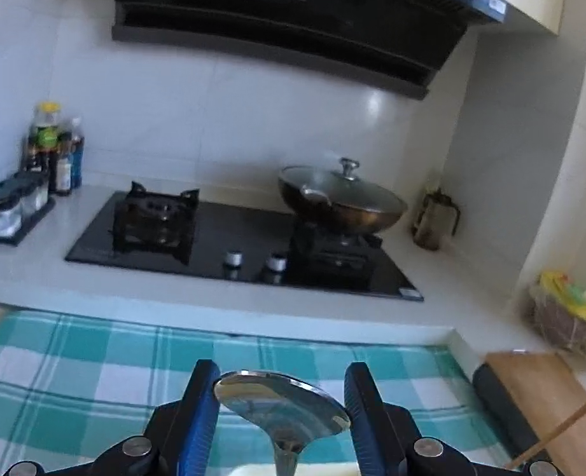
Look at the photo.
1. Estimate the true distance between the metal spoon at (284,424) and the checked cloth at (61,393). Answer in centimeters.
47.9 cm
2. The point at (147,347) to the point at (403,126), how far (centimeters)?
97.5 cm
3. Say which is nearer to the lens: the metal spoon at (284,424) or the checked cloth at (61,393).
The metal spoon
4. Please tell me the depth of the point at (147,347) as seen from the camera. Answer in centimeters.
57.1 cm
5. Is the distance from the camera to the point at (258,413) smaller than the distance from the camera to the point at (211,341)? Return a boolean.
True
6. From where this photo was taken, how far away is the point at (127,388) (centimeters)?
48.7 cm
